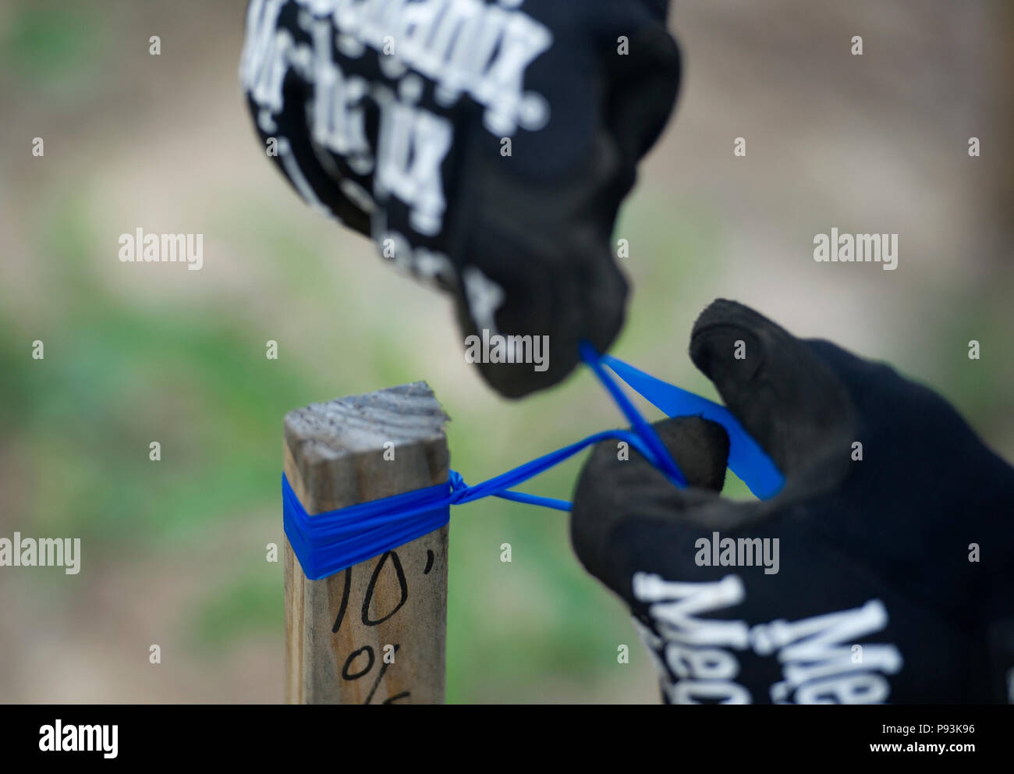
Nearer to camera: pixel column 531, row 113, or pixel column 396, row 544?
Pixel column 531, row 113 is closest.
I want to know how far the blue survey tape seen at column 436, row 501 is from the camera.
Roughly 343mm.
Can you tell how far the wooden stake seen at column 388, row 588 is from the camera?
344mm, roughly.
